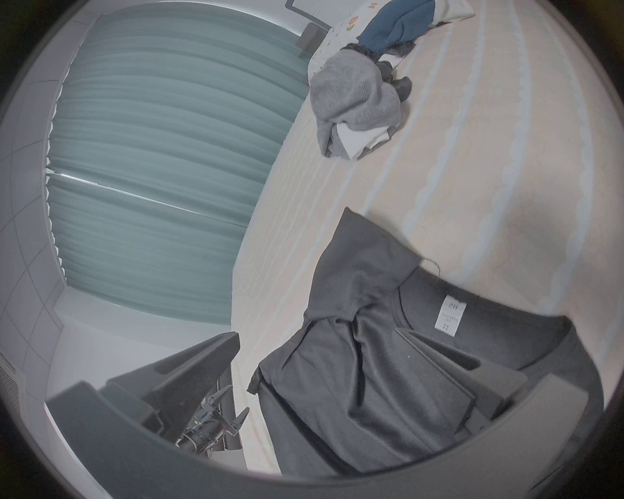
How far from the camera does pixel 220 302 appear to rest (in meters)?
1.96

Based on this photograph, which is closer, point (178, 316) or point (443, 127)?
point (443, 127)

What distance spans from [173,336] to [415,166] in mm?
2736

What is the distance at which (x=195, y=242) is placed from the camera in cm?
142.2

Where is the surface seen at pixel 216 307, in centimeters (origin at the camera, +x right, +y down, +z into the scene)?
(-125.2, 76.0, 197.4)

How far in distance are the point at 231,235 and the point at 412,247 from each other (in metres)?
1.62

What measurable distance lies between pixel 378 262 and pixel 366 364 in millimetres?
121

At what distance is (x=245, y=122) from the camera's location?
1037mm

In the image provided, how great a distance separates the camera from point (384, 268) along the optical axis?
16.6cm

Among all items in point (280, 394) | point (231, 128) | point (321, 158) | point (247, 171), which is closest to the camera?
point (280, 394)

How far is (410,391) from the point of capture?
11.6 centimetres

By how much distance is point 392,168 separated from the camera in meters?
0.21

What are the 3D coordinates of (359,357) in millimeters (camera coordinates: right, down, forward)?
(59, 130, 178)

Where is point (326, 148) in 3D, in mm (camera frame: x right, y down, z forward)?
(35, -231, 348)

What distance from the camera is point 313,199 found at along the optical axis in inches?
15.20

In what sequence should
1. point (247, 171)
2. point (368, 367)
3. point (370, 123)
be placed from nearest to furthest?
1. point (368, 367)
2. point (370, 123)
3. point (247, 171)

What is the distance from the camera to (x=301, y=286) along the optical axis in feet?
1.10

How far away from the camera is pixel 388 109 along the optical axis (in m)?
0.17

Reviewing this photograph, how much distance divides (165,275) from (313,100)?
2096 millimetres

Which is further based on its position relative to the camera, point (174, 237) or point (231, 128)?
point (174, 237)

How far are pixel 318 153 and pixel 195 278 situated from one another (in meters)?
1.88

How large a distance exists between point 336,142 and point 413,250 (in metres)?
0.27

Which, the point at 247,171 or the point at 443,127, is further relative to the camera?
the point at 247,171
